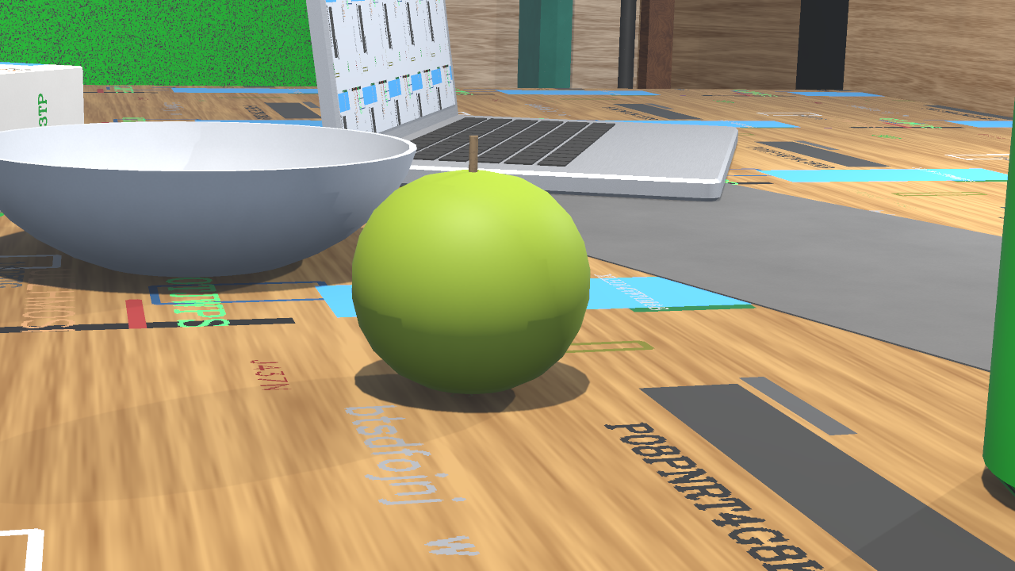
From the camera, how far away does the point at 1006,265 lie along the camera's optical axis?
0.360m

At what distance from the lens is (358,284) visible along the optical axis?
1.418 ft

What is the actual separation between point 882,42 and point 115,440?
140.0cm

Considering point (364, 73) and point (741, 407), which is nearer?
point (741, 407)

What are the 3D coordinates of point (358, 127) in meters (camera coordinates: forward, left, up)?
(0.905, 0.087, 0.092)

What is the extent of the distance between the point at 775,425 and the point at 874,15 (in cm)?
134.2

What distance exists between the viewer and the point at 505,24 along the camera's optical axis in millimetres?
2755

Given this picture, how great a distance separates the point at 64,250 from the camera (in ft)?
1.943

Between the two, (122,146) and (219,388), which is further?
(122,146)

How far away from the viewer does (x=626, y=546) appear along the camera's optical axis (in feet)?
1.081

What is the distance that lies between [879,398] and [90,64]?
2.829m

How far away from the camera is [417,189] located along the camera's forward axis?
431 mm

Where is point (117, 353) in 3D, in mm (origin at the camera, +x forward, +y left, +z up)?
(481, 121, -21)

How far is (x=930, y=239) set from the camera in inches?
28.92

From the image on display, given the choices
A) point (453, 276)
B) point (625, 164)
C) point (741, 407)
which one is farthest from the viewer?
point (625, 164)

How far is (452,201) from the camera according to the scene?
0.421 meters

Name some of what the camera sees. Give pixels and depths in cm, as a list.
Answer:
- bowl (196,203): 55.1 cm

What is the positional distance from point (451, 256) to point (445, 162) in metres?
0.469
